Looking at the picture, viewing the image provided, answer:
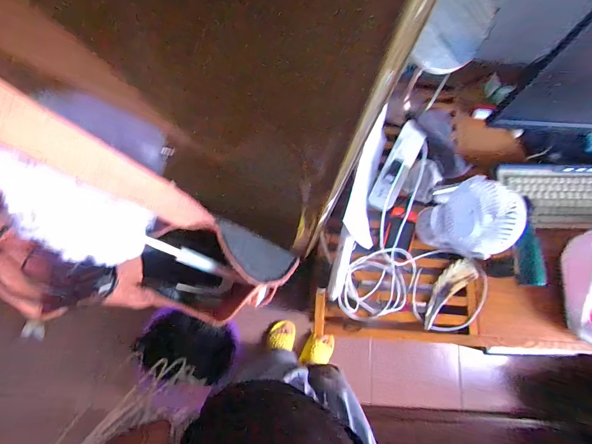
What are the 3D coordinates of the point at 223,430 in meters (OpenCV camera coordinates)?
(-0.126, 0.367, 0.544)

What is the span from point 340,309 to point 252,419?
0.890 ft

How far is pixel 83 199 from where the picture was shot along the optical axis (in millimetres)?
253

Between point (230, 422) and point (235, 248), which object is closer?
point (235, 248)

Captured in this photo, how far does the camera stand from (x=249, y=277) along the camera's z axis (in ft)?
0.99

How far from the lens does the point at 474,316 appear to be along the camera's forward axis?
2.301 ft

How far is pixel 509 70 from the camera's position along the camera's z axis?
0.78 metres

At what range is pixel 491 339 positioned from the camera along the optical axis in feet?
3.99

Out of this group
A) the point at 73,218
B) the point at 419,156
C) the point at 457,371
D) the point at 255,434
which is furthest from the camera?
the point at 457,371

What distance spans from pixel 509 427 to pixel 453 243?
108.8 cm

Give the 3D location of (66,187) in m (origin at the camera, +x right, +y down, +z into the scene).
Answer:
(-0.178, -0.027, 0.241)

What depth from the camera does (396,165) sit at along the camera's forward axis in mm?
726

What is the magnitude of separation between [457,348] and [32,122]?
1.54 meters

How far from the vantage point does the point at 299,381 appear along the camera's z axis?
626 millimetres

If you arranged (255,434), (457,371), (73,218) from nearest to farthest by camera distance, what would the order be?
(73,218), (255,434), (457,371)

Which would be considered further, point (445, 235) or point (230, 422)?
point (445, 235)

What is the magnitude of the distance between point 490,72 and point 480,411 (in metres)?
1.34

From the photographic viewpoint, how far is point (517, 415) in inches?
46.55

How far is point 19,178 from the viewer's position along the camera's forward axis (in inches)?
8.53

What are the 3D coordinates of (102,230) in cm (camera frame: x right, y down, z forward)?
(-17.0, 0.8, 27.2)

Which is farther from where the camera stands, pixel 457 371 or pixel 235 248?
pixel 457 371

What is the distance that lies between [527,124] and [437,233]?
391 mm

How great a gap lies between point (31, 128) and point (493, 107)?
0.92 m
